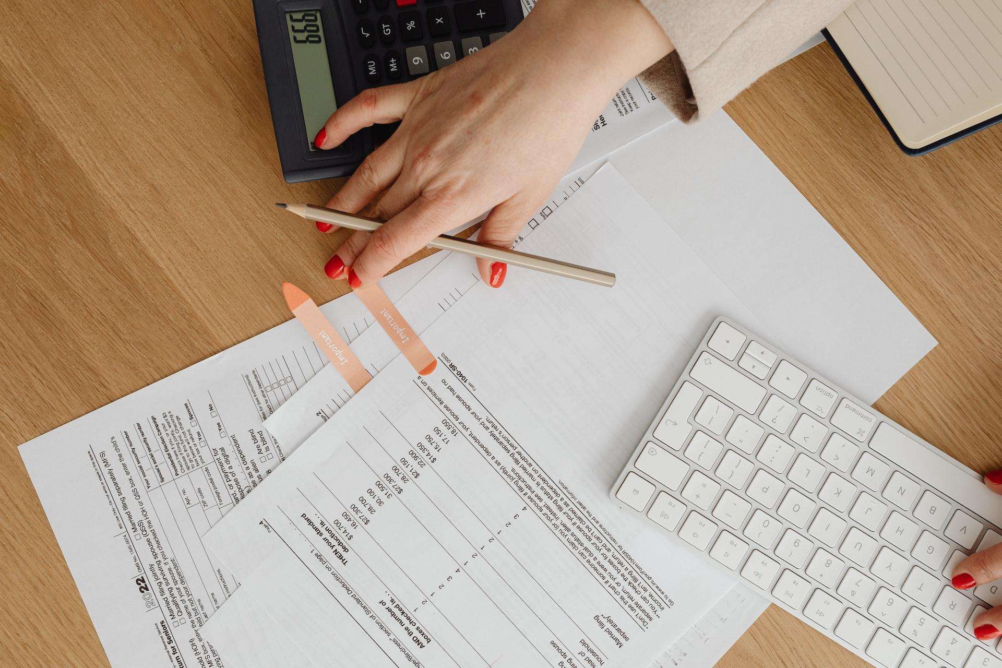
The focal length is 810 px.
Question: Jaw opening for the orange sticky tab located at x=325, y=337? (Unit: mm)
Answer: 13 mm

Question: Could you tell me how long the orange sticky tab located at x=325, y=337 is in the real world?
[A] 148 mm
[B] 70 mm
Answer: B

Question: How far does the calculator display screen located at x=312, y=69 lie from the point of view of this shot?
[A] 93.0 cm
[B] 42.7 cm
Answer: B

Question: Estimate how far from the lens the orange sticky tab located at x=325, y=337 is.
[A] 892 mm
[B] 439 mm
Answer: B

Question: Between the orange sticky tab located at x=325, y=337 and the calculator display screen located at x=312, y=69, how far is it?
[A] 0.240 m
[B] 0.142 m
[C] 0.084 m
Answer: B

